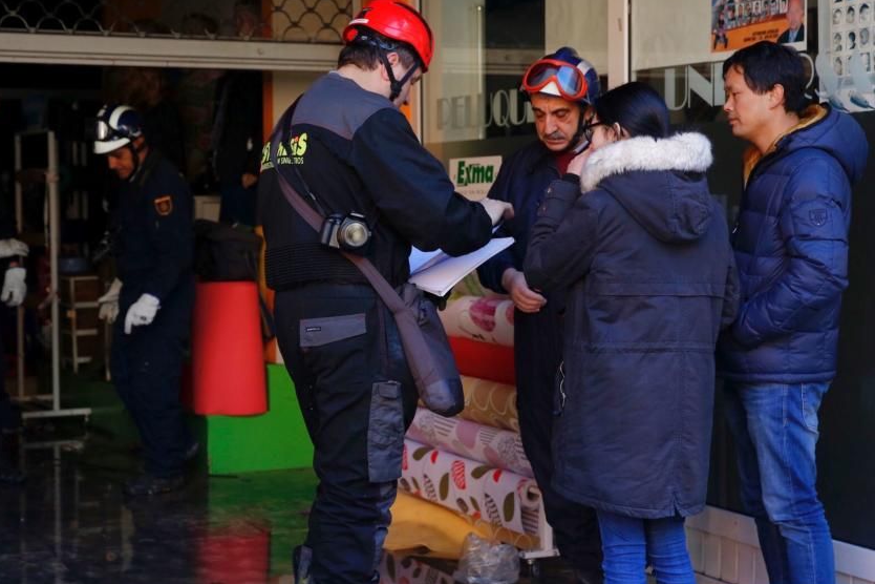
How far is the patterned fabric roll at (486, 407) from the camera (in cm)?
478.5
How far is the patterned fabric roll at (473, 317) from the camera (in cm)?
484.0
